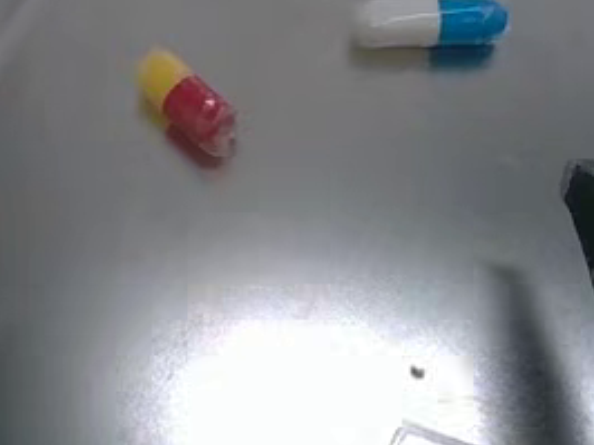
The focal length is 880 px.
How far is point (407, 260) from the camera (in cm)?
11.8
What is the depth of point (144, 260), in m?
0.119
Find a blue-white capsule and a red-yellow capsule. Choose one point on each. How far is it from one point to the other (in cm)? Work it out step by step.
Blue-white capsule: at (389, 21), depth ≈ 13.6 cm
Red-yellow capsule: at (199, 115), depth ≈ 12.3 cm
Difference in the image plane ≈ 3.3 cm
Depth difference = 13.6 - 12.3 = 1.3 cm
Straight-line distance = sqrt(difference in the image plane^2 + depth difference^2) = sqrt(3.3^2 + 1.3^2) = 3.5 cm
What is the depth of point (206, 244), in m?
0.120
